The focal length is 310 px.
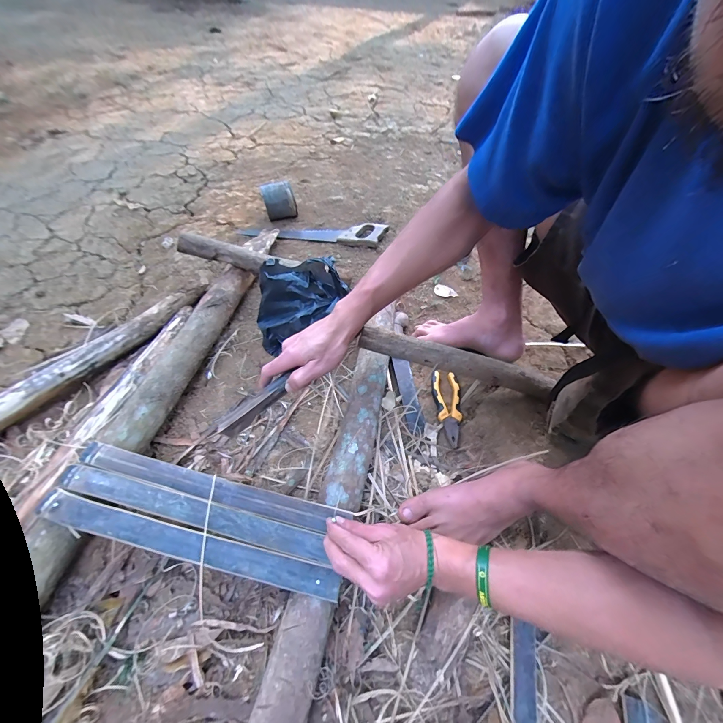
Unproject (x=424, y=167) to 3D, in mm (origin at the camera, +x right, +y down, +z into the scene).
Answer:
(239, -728, 1169)

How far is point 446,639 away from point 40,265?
1.247 metres

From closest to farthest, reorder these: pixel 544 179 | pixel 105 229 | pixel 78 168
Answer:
pixel 544 179 < pixel 105 229 < pixel 78 168

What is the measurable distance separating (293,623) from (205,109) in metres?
2.201

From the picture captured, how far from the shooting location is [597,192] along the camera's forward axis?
0.779 ft

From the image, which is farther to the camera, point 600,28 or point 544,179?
point 544,179

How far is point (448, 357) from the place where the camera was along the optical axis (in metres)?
0.531

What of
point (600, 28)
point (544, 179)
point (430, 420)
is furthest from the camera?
point (430, 420)

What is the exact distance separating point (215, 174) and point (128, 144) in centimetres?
53.1

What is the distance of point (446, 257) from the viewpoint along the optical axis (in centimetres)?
40.2

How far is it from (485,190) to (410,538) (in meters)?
0.392

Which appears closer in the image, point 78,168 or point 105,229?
point 105,229

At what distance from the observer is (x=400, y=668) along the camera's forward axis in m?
0.371

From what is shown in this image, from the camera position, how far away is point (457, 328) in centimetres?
61.9

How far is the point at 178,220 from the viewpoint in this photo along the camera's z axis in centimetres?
97.7

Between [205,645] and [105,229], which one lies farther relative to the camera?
[105,229]

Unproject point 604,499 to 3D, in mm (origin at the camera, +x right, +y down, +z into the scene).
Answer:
(175, 99, 223)

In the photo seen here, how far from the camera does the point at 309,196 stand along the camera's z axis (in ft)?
3.367

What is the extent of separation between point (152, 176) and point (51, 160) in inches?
20.14

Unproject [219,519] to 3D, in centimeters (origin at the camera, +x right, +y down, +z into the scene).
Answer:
(-18.3, 20.6, 40.4)

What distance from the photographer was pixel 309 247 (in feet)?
2.831

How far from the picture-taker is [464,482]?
0.470 m

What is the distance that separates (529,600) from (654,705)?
0.255 meters
